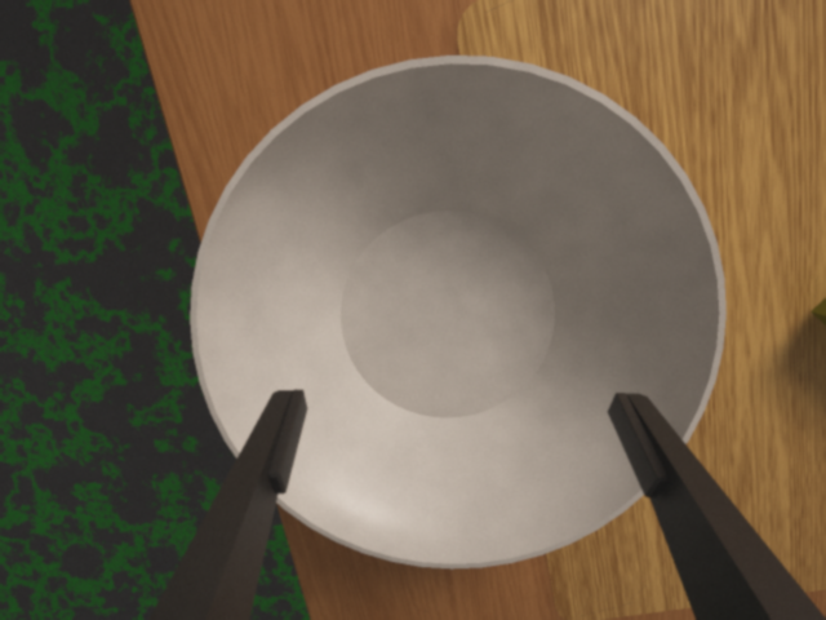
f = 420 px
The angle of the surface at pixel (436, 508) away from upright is 47 degrees.
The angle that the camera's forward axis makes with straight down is 14 degrees.
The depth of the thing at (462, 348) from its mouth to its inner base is 4.3 cm.
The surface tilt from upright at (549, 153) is 49 degrees.
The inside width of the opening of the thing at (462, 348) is 19.6 cm.
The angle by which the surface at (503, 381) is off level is 0 degrees.
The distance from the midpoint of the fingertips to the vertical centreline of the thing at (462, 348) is 1.2 cm.
